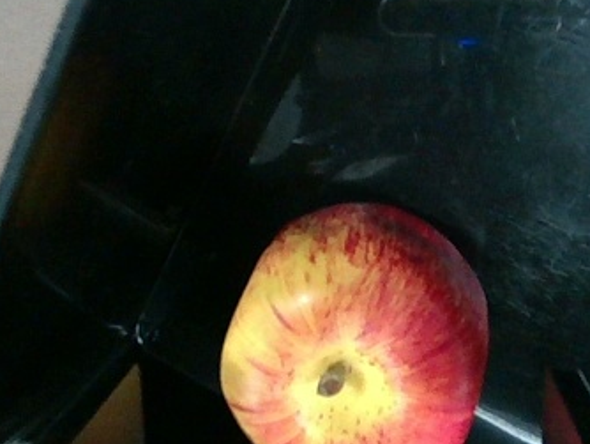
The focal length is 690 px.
Question: Before grasping the small round red fruit at (357,336), what lateral and vertical alignment move is needed? Use inches.
Answer: Right 0.2 in, up 0.8 in

